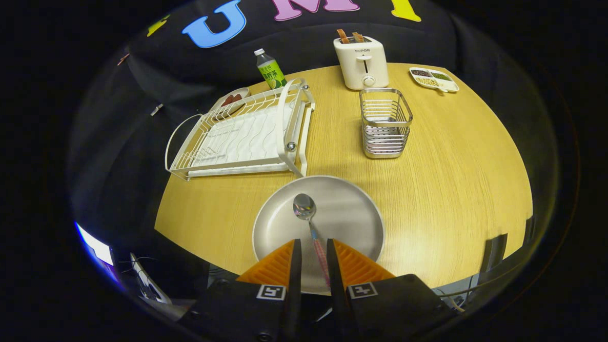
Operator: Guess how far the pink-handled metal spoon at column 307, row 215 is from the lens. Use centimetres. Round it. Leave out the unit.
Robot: 25
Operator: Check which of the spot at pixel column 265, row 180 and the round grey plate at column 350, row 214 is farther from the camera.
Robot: spot at pixel column 265, row 180
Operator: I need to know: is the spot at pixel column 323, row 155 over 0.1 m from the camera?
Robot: Yes
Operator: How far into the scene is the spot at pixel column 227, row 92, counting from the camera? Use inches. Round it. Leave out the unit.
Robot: 31
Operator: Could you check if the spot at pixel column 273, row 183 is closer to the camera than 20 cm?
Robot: No
